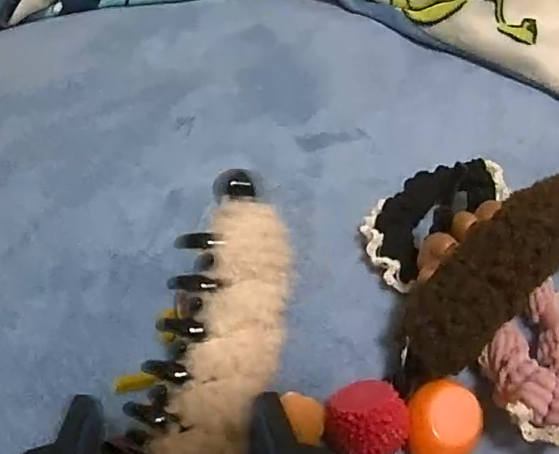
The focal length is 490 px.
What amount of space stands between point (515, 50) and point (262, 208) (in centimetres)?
25.0

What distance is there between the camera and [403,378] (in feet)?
0.458

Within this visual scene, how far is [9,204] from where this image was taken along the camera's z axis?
0.203 m

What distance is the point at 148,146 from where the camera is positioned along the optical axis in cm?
23.3

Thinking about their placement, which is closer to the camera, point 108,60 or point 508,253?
point 508,253

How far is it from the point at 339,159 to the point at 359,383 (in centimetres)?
12.1

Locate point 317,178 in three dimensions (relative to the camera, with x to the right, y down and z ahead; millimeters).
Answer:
(18, -22, 219)

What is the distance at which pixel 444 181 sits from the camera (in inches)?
7.70

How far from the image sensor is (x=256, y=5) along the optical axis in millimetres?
374

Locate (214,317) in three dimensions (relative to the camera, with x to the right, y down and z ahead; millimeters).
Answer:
(-17, 24, 126)

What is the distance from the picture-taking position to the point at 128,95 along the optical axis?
0.888ft

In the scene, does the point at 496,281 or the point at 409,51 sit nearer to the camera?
the point at 496,281

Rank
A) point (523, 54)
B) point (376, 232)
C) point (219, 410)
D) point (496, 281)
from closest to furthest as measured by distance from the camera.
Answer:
point (219, 410) < point (496, 281) < point (376, 232) < point (523, 54)

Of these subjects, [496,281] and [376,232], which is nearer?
[496,281]

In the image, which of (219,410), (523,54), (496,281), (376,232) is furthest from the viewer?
(523,54)

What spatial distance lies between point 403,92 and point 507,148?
2.75 inches

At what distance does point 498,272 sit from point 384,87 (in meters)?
0.172

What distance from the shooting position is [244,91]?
0.890 ft

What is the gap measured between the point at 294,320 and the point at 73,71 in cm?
24.0

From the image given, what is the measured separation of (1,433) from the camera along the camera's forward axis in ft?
0.411

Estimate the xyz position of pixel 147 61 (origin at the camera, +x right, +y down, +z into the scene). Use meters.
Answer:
(-0.084, -0.113, 0.305)

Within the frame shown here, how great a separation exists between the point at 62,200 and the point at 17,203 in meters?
0.024

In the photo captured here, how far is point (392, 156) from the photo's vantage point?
9.22 inches
